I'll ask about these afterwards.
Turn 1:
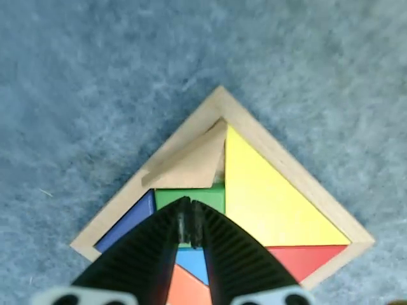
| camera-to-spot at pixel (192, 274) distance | 163 mm. |
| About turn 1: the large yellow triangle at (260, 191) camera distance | 145 mm. |
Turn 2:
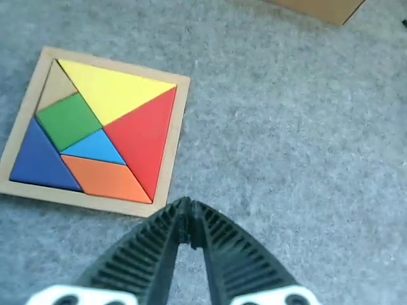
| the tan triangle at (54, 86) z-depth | 224 mm. |
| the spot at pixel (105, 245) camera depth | 204 mm. |
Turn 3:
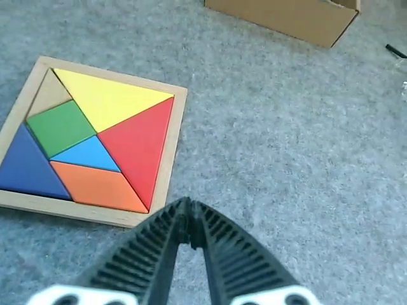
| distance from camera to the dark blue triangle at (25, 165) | 190 mm. |
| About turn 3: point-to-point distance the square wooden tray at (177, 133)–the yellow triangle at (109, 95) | 61 mm. |
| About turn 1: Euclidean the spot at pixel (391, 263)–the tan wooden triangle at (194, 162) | 136 mm. |
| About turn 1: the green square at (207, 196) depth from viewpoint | 146 mm. |
